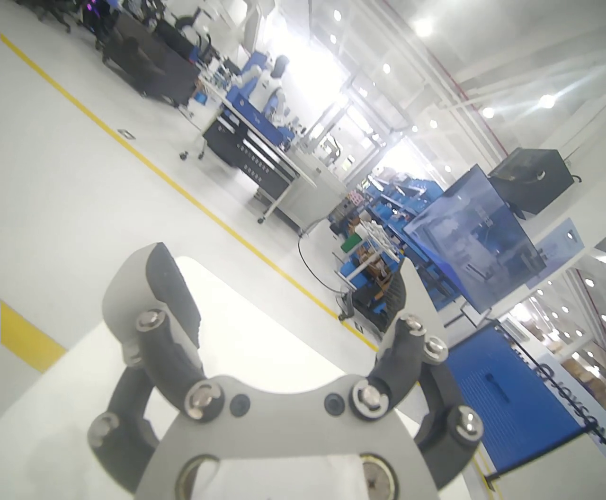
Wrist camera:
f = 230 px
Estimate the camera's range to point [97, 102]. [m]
2.14
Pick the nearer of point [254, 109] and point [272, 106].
point [254, 109]
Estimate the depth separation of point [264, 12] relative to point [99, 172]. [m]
3.82
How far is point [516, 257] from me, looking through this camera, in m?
2.07
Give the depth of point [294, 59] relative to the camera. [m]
5.89
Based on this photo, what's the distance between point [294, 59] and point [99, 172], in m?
6.48
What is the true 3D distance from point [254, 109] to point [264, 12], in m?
5.39
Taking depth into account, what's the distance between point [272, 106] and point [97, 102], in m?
2.08
